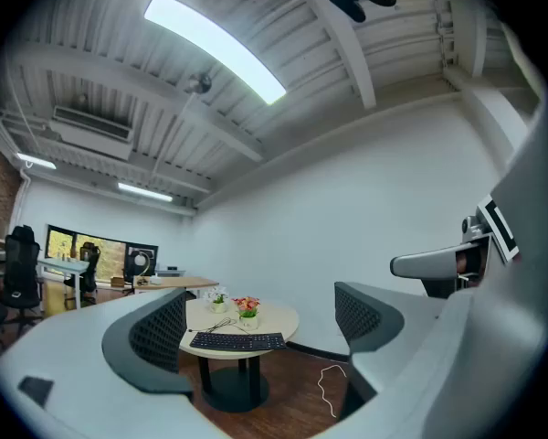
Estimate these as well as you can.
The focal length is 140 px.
Operator: State how much farther from the camera pixel [377, 197] is than pixel [229, 334]. [feet]
Robot: Depth difference is 2.2 feet.
Operator: Distance from camera: which is greater, pixel [268, 160] or pixel [167, 222]?
Robot: Pixel [167, 222] is more distant.
Operator: Tell me the distance from the viewpoint to pixel [340, 132]. [feet]
Robot: Approximately 5.2 feet.
Operator: Between pixel [285, 226] and pixel [340, 132], what's the distance? [feet]
Robot: Close to 4.9 feet.
Operator: Quick one: depth of pixel [297, 94]? [feet]
Robot: It's roughly 4.7 feet from the lens.
Operator: What depth does the camera see pixel [285, 226] at? [feet]
Robot: About 6.3 feet from the camera.
